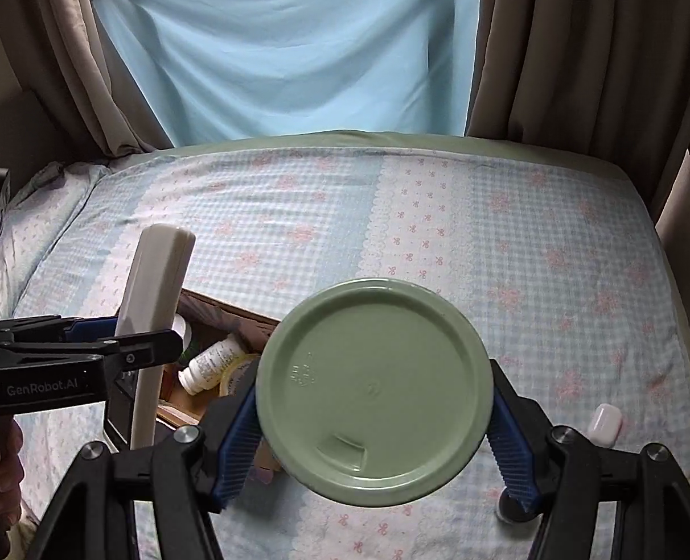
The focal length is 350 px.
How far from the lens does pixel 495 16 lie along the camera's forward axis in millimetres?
504

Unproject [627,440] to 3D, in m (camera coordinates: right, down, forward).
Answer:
(0.367, 0.218, 0.312)

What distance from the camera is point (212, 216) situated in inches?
27.56

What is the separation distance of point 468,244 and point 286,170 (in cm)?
42.8

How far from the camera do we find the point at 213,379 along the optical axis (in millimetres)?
450

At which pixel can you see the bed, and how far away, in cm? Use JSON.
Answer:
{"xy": [543, 238], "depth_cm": 52.7}

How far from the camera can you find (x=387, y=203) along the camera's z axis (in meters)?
0.634

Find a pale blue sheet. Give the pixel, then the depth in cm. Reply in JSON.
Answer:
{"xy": [287, 28], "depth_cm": 78.8}

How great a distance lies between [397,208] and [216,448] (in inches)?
23.15

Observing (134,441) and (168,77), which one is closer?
(134,441)

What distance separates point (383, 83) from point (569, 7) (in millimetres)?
567

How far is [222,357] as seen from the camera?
1.491 feet

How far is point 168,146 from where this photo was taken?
1.219 metres

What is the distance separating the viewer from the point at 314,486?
0.081 meters

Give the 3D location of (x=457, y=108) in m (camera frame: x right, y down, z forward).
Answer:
(0.311, -0.489, 0.870)

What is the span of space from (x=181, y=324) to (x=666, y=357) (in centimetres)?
74.3

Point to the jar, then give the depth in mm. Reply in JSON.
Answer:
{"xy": [372, 390], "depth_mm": 93}

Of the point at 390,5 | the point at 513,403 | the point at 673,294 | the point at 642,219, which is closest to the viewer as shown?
the point at 513,403

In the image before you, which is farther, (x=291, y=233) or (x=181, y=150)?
(x=181, y=150)

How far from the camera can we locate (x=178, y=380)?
48.9 cm
